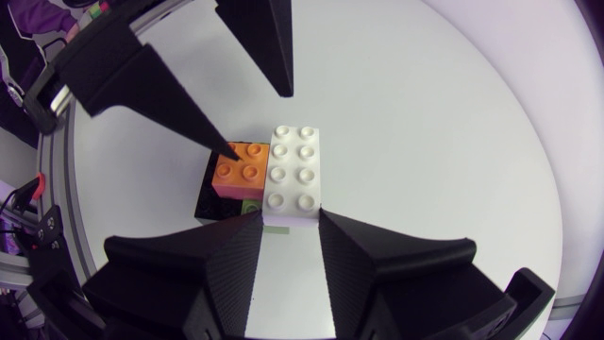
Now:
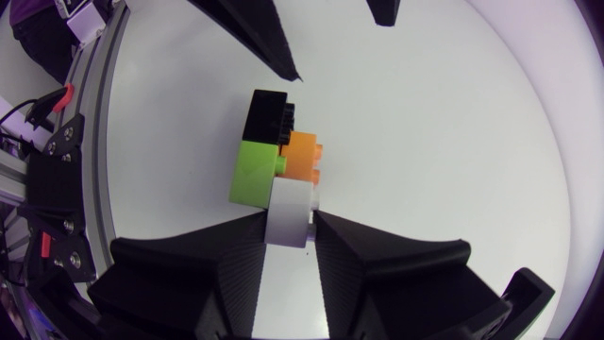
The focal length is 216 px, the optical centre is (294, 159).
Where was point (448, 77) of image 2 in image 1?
[382, 92]
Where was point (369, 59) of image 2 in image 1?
[289, 99]
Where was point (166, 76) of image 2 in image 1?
[114, 157]
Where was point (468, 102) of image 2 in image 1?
[408, 112]
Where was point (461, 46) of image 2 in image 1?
[398, 48]
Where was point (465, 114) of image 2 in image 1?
[405, 128]
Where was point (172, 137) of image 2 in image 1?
[130, 215]
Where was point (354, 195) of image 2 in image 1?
[284, 246]
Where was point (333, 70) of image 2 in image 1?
[252, 124]
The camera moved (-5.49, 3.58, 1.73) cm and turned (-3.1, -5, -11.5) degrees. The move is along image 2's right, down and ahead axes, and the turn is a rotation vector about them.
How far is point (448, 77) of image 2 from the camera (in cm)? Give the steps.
Match in image 1: (382, 92)
Lens distortion: too large to triangulate
Depth by eye ≈ 21.6 cm
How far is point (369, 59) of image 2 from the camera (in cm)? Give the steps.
Match in image 1: (289, 99)
Lens distortion: too large to triangulate
Depth by eye ≈ 21.2 cm
